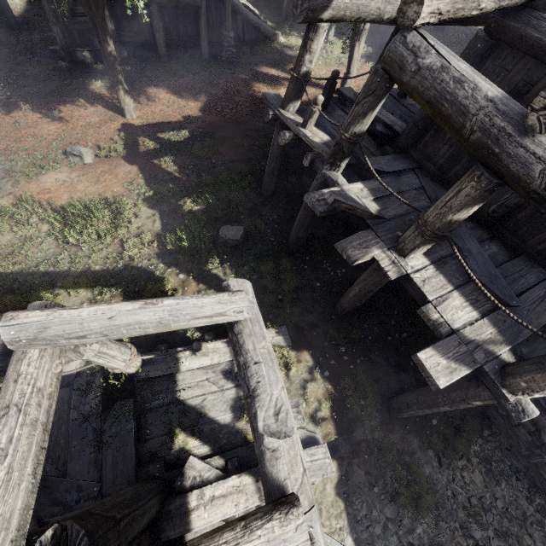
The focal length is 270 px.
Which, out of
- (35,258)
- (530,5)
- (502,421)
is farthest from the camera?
(35,258)

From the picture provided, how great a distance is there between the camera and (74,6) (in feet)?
56.7

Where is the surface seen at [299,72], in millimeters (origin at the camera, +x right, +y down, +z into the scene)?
(564, -4340, 5922)

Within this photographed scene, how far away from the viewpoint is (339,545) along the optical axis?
14.9 feet

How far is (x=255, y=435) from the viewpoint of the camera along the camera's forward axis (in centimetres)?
318

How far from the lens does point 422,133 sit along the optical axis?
5.91 metres

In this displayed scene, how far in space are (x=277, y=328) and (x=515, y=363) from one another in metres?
4.10

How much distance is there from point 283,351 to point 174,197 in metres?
6.02

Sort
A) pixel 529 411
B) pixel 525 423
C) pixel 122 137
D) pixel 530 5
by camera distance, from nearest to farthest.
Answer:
1. pixel 529 411
2. pixel 530 5
3. pixel 525 423
4. pixel 122 137

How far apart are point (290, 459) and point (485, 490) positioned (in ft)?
20.0

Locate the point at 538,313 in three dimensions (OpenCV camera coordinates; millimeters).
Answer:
(4095, 624, 4207)

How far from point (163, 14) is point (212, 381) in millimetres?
19245

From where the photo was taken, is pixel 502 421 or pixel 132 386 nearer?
pixel 132 386

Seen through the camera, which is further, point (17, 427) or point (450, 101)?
point (450, 101)

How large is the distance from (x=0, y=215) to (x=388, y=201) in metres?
10.1

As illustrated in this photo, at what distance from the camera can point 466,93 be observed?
3.16 metres

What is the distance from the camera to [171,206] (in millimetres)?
8516

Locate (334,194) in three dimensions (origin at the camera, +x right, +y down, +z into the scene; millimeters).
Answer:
(1016, -1296, 4484)

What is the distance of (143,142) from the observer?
406 inches

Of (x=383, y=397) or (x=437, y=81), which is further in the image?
(x=383, y=397)

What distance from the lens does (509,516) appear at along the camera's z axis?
5.88m

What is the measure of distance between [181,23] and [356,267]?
17526mm

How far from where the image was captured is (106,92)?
12195mm
